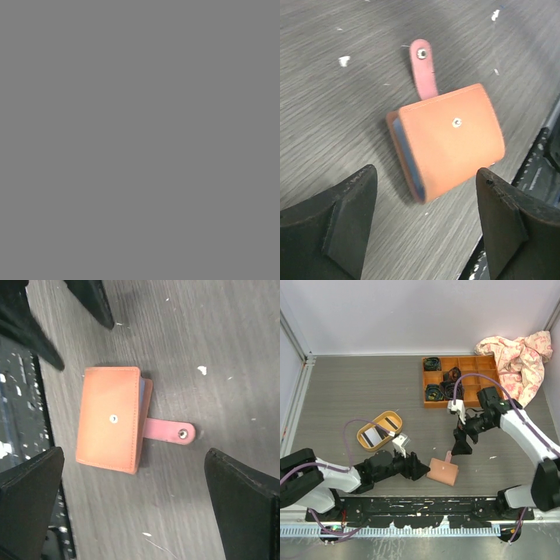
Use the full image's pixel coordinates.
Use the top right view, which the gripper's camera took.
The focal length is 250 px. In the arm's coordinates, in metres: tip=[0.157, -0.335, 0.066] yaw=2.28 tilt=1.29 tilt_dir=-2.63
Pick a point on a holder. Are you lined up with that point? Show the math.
Holder: pixel (424, 181)
Where the gripper would land if lowered straight down: (387, 185)
Gap right in the image ≈ 0.018 m
Gap up in the image ≈ 0.001 m
Image right, in the arm's axes = (cos(yaw), sin(yaw)) = (cos(2.28), sin(2.28)) = (-0.651, 0.759)
Image up, in the arm's axes = (-sin(yaw), cos(yaw)) = (-0.759, -0.651)
Move = gap right × image right + gap up × image up = 0.018 × (-0.651, 0.759) + 0.001 × (-0.759, -0.651) = (-0.012, 0.013) m
New position = tip + move = (0.157, -0.335) + (-0.012, 0.013) = (0.145, -0.322) m
Distance to move = √((-0.012)² + 0.013²) = 0.018 m
Lined up (within 0.02 m)? 0.018 < 0.02, so yes
